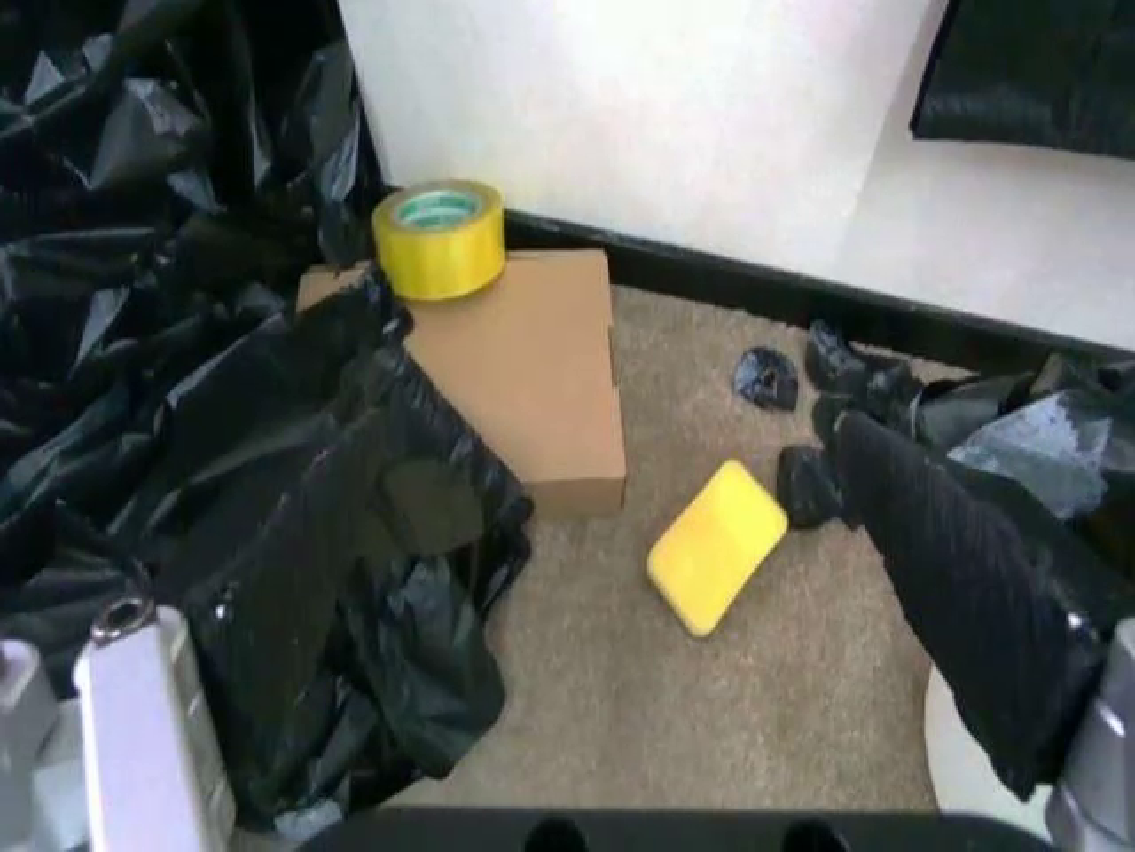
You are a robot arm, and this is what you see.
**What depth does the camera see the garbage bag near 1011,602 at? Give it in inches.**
Roughly 3.1 in from the viewpoint.

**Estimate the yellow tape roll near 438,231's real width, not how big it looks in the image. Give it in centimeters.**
Just about 11.2 cm.

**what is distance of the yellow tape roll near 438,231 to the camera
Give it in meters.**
About 0.492 m from the camera.

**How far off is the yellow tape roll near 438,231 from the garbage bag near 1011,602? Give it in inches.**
approx 18.5 in

